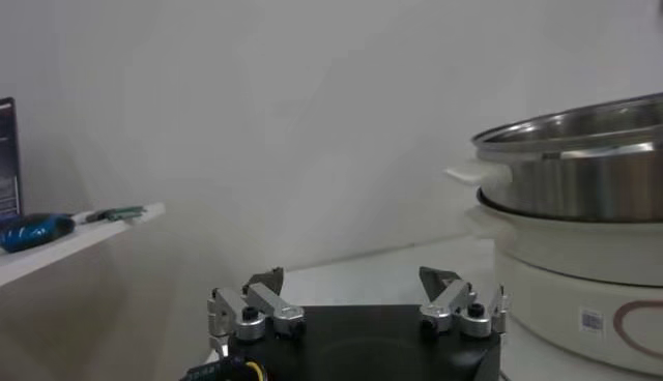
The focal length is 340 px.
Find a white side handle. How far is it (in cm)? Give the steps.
Location: (478, 172)
Endpoints: (445, 172), (511, 172)
Apparent size = 511 − 445 = 66 px
Actual size ≈ 7.1 cm
Distance from the camera = focal length × actual size ÷ apparent size = 340 × 7.1 ÷ 66 = 36.6 cm
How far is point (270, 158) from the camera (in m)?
0.691
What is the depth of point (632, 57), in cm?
61.9
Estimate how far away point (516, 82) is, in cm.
63.8
